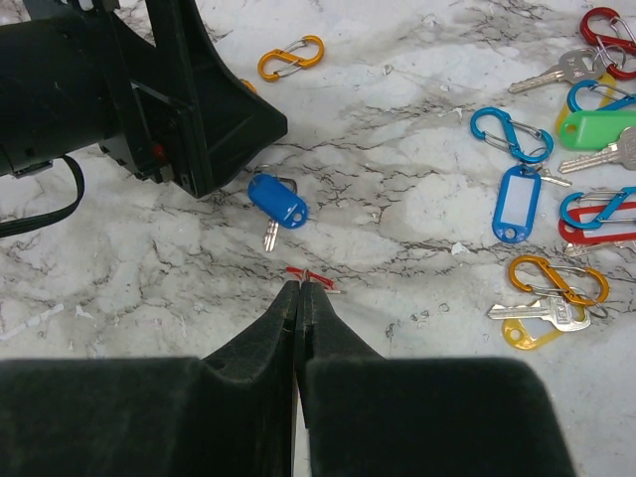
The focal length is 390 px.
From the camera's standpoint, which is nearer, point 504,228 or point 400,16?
point 504,228

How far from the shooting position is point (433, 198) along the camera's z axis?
249 millimetres

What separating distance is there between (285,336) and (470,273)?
177 millimetres

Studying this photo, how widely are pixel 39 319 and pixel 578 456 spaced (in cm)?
37.5

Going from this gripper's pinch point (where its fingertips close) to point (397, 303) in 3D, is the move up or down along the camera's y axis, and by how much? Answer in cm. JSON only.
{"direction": "down", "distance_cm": 2.1}

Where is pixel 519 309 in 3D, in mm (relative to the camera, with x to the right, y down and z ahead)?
(115, 40, 225)

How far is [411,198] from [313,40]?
0.14 m

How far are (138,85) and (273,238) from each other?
4.84 inches

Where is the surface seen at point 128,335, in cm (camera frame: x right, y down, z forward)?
(-13.9, 6.9, 28.2)

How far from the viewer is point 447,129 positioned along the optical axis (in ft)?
0.84

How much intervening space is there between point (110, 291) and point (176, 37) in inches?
8.11

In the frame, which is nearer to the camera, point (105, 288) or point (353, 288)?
point (353, 288)

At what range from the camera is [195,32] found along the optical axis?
16.6cm

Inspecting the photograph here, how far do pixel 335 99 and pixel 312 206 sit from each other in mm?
78

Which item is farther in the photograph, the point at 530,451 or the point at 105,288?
the point at 105,288

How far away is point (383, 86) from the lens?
0.27 metres

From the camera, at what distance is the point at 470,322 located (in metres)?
0.23

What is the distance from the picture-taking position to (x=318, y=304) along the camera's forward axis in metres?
0.11

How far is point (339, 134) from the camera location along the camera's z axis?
0.27 m

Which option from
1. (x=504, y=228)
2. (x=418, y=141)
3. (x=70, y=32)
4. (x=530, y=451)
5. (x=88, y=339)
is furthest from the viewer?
(x=88, y=339)

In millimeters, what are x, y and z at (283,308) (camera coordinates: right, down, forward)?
(-10, 19, 111)

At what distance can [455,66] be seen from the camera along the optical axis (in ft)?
0.86

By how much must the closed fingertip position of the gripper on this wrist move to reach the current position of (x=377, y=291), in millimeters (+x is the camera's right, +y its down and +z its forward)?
(43, 14, 98)

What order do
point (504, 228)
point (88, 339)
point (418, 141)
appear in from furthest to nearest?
1. point (88, 339)
2. point (418, 141)
3. point (504, 228)

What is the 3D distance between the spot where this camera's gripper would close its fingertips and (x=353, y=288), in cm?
10.7

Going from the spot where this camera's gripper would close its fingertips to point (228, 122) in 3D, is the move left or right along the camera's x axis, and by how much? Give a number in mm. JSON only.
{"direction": "left", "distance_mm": 44}

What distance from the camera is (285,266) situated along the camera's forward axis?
264 millimetres
